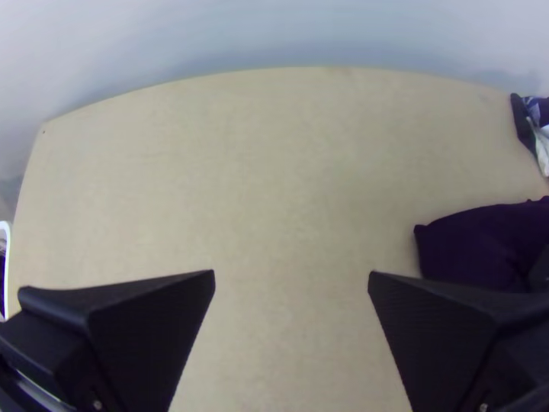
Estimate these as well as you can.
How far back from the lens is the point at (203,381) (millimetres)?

approx. 222 millimetres

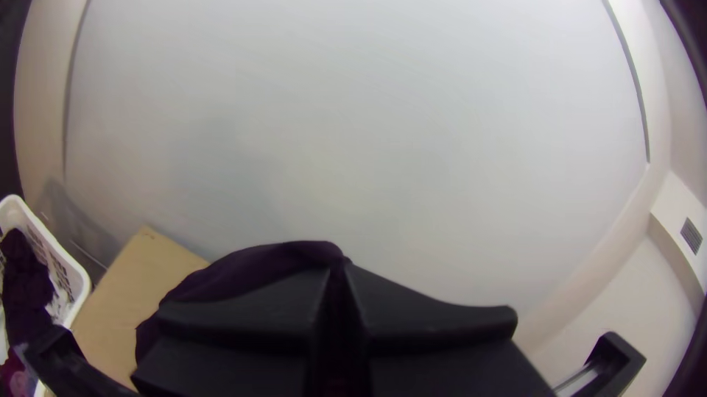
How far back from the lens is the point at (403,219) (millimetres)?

approx. 530 millimetres

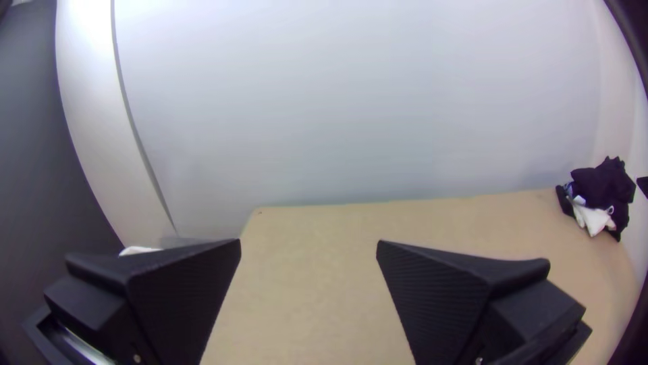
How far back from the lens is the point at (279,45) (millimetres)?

approx. 453 millimetres

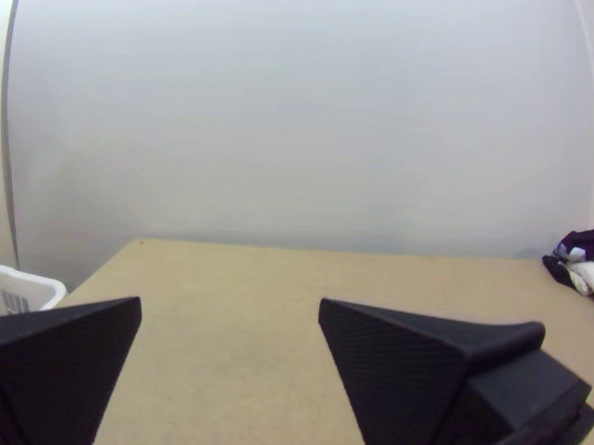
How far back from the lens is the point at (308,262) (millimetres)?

approx. 431 millimetres

